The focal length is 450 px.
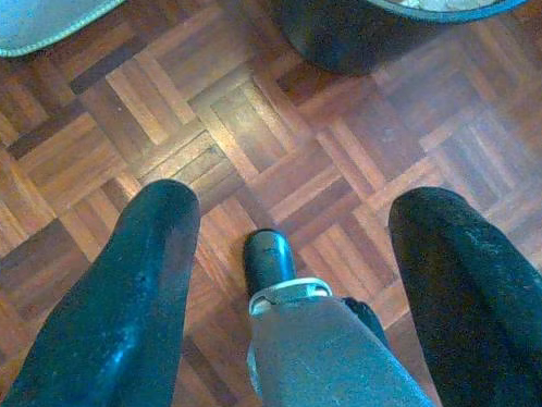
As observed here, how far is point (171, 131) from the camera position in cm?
63.2

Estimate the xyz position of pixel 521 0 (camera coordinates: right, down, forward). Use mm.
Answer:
(216, -175, 368)

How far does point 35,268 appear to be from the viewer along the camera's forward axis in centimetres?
61.8

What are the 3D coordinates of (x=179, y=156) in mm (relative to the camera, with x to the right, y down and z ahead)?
(-135, -69, 634)

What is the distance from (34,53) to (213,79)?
0.859 ft

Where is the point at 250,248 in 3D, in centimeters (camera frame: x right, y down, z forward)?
(-2.9, 6.2, 60.9)

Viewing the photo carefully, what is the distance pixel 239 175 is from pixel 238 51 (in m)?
0.18

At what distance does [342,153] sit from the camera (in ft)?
2.13

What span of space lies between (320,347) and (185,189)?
0.13 meters

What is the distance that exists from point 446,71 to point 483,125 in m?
0.10

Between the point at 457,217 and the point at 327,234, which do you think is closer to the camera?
the point at 457,217

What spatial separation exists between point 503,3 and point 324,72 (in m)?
0.30

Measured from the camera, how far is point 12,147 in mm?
614

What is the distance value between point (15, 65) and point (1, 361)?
1.390 ft

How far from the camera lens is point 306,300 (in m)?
0.39

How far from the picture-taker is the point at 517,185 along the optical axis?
2.178ft

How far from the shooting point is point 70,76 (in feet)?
2.03

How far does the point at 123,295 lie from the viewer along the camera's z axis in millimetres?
62

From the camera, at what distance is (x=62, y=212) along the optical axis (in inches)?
24.31
